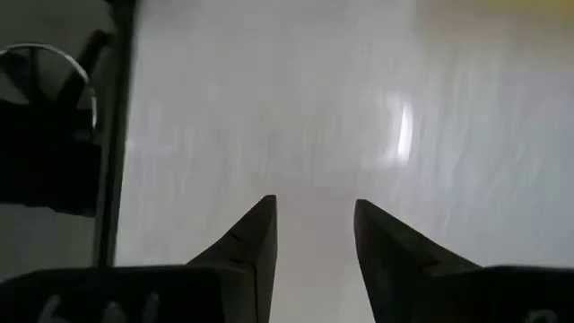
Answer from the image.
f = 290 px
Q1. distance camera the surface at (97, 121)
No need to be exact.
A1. 0.23 m

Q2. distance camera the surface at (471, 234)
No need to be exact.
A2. 0.21 m

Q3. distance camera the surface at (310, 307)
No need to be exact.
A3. 0.22 m

